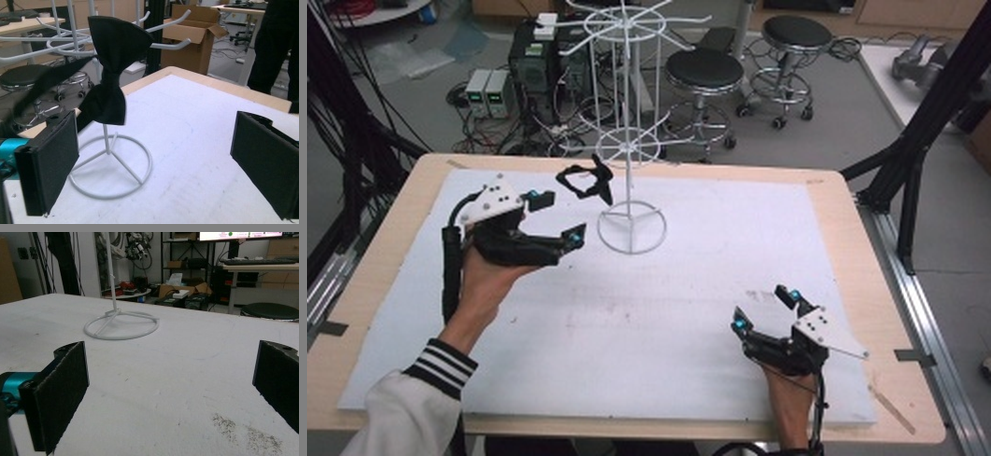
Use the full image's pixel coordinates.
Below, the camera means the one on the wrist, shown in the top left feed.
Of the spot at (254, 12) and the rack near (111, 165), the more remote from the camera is the spot at (254, 12).
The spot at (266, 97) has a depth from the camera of 0.579 m.
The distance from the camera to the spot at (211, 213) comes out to 0.273 m.
